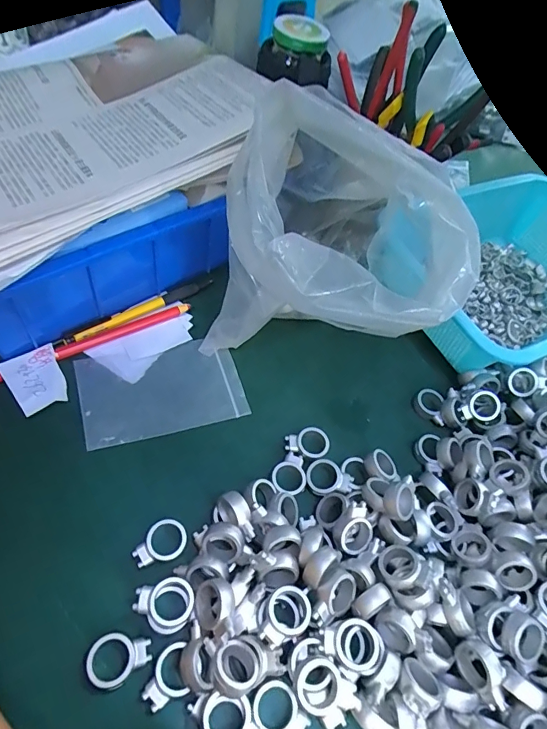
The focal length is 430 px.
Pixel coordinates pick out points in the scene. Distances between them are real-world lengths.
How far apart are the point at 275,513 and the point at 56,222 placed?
23.8cm

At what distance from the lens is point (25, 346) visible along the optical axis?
1.133ft

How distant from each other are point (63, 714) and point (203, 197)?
1.121 feet

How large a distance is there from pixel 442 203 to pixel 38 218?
261 millimetres

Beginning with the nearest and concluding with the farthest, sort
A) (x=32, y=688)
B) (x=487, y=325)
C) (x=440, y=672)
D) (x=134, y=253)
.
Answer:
1. (x=32, y=688)
2. (x=440, y=672)
3. (x=134, y=253)
4. (x=487, y=325)

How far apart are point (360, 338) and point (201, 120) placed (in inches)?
8.75

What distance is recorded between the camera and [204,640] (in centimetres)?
24.6

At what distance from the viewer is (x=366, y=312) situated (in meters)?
0.280

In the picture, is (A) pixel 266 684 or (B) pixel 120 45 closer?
(A) pixel 266 684

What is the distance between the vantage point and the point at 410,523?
0.304 metres

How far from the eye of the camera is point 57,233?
0.283 meters

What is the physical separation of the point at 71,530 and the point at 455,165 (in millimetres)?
598

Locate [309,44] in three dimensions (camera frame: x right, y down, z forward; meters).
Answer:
(0.029, -0.260, 0.350)

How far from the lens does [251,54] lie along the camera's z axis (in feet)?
1.297

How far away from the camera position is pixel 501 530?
30.1cm

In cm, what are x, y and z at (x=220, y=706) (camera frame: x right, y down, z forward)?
(-3.0, 19.1, 24.1)

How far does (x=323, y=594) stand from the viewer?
0.854ft

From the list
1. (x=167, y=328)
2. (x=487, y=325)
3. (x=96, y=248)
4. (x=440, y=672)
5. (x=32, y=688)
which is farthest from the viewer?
(x=487, y=325)

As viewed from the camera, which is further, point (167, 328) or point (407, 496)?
point (167, 328)

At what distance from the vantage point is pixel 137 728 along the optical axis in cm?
23.6

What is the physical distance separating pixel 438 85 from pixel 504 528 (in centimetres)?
45.3

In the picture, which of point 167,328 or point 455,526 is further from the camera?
point 167,328

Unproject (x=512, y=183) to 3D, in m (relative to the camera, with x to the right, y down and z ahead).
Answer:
(0.255, -0.193, 0.461)
